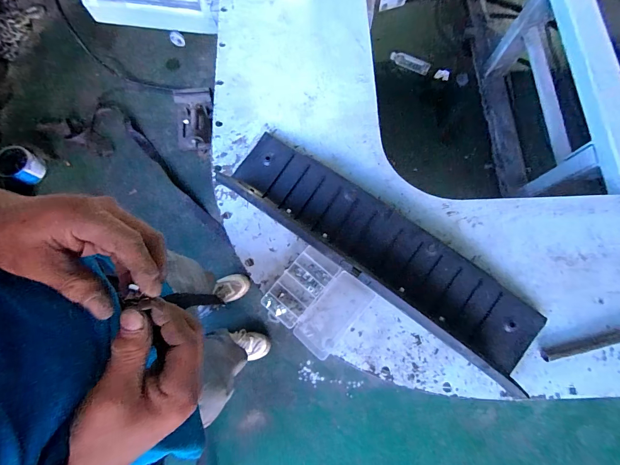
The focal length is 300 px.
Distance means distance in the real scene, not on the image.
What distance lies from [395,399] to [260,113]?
3.857ft

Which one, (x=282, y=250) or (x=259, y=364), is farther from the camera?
(x=259, y=364)

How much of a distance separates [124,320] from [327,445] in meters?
1.26

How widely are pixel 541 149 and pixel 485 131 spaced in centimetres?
25.3

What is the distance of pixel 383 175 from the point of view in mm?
853

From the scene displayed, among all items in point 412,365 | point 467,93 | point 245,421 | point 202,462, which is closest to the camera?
point 412,365

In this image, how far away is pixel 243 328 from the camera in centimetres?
121.7

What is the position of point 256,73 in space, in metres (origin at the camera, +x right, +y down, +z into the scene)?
(-0.171, -0.505, 0.950)

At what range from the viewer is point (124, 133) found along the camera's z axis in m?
1.49

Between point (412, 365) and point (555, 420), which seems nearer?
point (412, 365)

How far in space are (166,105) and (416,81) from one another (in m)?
1.33

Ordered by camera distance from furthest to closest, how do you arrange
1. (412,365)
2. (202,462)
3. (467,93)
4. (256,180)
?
(467,93) > (202,462) > (256,180) > (412,365)

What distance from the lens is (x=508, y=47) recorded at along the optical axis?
53.43 inches

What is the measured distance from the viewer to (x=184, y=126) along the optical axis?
1240 millimetres

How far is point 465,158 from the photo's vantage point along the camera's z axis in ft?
4.94

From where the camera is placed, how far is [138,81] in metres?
1.56

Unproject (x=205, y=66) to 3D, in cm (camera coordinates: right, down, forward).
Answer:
(-56.5, -89.6, 161.0)

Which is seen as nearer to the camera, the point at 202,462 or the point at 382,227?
the point at 382,227

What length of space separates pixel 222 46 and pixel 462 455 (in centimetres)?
177.0

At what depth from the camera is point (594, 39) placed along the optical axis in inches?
41.16

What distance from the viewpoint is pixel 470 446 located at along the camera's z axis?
3.974 feet

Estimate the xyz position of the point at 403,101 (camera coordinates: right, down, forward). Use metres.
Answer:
(0.517, -0.725, 1.649)

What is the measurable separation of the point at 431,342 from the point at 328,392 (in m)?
0.64
